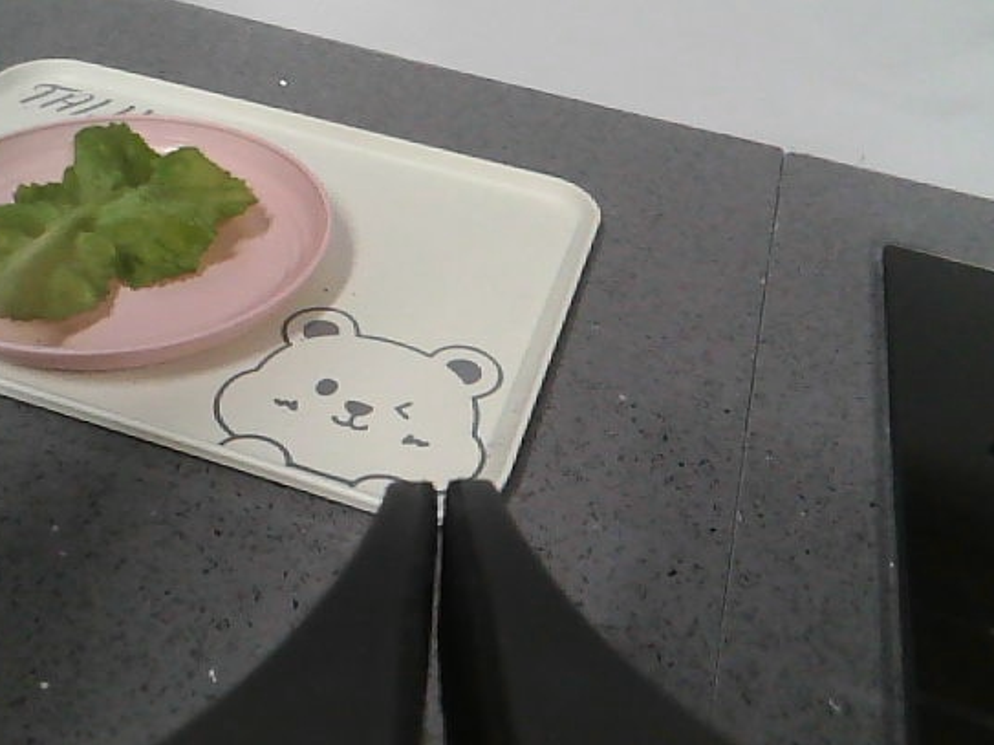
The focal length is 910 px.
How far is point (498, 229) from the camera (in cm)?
51.0
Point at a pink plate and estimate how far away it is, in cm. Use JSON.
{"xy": [266, 253], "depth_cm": 45.9}
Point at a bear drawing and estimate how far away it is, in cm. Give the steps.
Location: (346, 405)
Edges: (248, 369), (479, 434)
Span in pixels = sqrt((479 - 248)**2 + (434 - 369)**2) = 240 px
Physical span ~ 10.5 cm
Distance = focal length * physical span / span in pixels = 910 * 10.5 / 240 = 39.8 cm
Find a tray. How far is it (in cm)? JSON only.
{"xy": [399, 368], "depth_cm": 41.0}
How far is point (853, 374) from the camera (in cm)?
44.9
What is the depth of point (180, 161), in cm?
48.5
